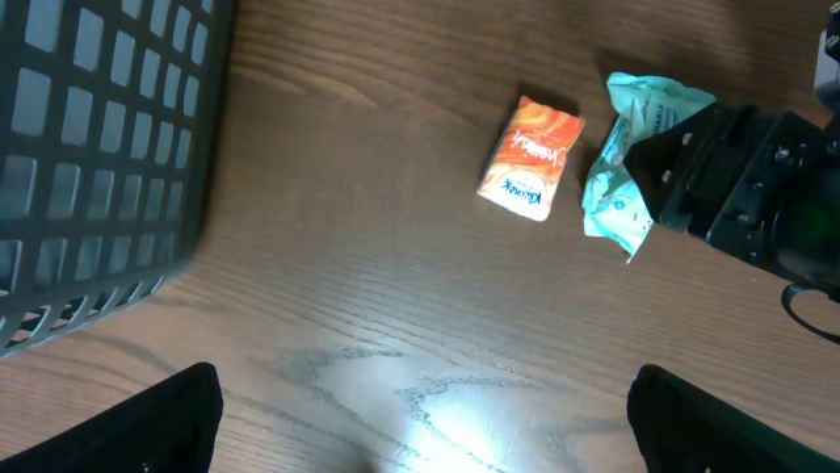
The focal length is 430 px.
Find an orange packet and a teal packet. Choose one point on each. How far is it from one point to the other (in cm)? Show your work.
Orange packet: pixel (523, 172), depth: about 28.7 cm
Teal packet: pixel (654, 103), depth: about 27.0 cm
Difference in the image plane: about 9.1 cm
Depth difference = 28.7 - 27.0 = 1.7 cm
Straight-line distance = sqrt(difference in the image plane^2 + depth difference^2) = sqrt(9.1^2 + 1.7^2) = 9.3 cm
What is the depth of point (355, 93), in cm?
33.1
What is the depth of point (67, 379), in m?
0.360
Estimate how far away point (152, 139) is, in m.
0.254
